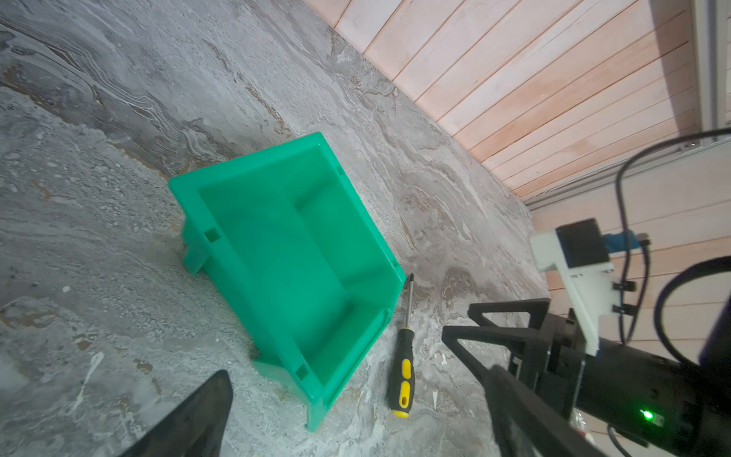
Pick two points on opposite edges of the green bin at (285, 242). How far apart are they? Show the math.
Physical span ≈ 17.5 cm
Opposite edges: (230, 160), (354, 370)
Apparent span = √((354 - 230)² + (370 - 160)²) = 244 px
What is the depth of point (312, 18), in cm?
36.8
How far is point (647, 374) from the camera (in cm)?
17.4
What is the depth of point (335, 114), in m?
0.344
